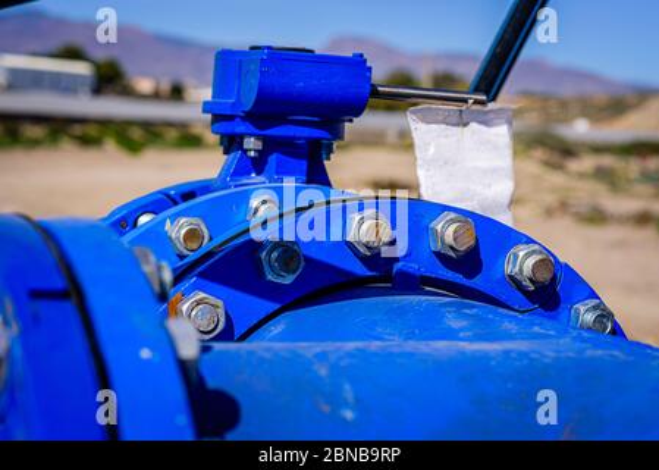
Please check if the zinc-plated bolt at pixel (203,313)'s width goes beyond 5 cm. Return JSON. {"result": false}
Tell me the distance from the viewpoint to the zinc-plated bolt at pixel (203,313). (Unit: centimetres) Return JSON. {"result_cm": 185.3}
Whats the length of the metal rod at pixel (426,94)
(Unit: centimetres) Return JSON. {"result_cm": 15.0}
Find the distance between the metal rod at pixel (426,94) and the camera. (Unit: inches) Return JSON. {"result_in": 84.1}
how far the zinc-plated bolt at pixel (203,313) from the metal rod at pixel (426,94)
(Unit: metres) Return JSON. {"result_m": 0.479}
